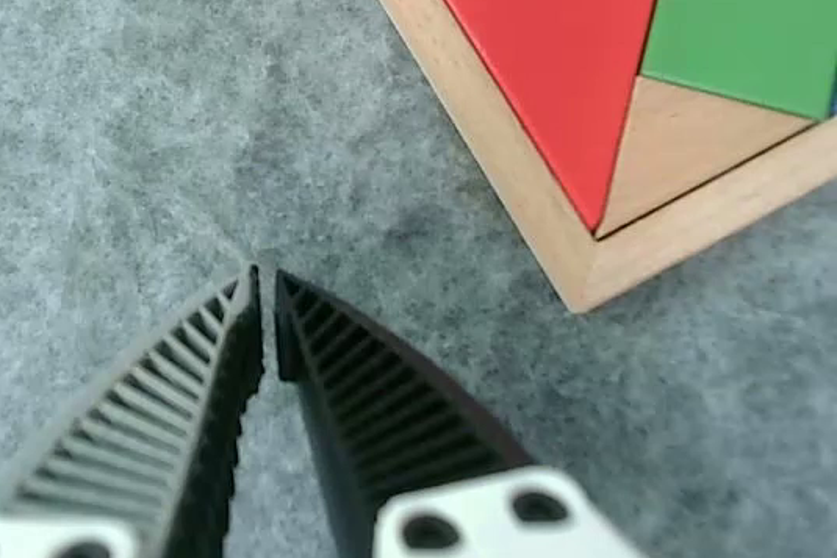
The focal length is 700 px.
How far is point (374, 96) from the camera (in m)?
0.160
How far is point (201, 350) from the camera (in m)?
0.105
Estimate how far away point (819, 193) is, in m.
0.146
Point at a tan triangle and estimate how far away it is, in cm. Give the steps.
Position in the image: (686, 136)
Edge pixels: (652, 80), (705, 180)
Size in the image = √((705 - 652)² + (180 - 80)²) = 113 px
True size ≈ 2.3 cm
Depth = focal length × true size / size in the image = 700 × 2.3 / 113 = 14.2 cm
